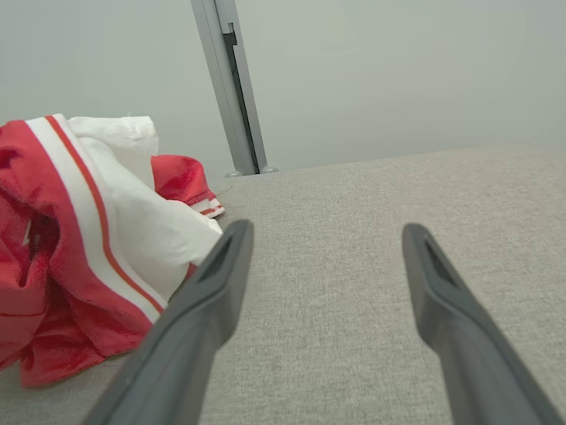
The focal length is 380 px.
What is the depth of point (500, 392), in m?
0.063
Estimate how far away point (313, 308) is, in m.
0.237
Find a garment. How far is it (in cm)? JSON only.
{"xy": [32, 247], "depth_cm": 17.2}
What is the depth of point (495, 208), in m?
0.319
